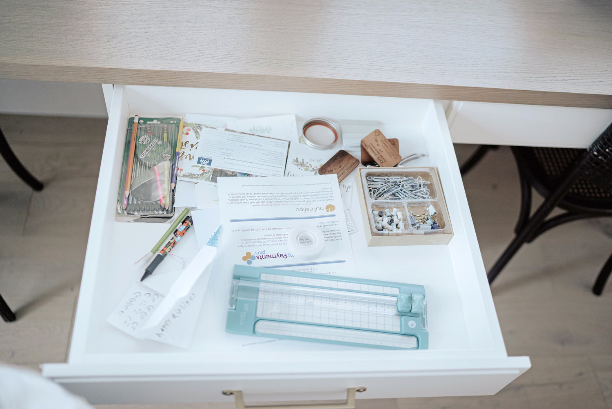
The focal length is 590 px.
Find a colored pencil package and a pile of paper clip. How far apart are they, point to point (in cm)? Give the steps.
Colored pencil package: at (147, 170), depth ≈ 103.6 cm
Pile of paper clip: at (398, 187), depth ≈ 105.6 cm
Offset in the image plane ≈ 44.4 cm
Depth offset = 105.6 - 103.6 = 2.0 cm
Straight-line distance = √(offset in the image plane² + depth offset²) = √(44.4² + 2.0²) = 44.4 cm
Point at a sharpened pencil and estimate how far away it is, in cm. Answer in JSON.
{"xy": [130, 160], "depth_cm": 103.1}
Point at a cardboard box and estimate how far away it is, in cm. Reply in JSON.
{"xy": [404, 206], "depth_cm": 104.2}
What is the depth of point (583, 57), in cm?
115.9
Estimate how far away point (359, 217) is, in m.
1.05
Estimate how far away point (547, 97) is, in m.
1.11
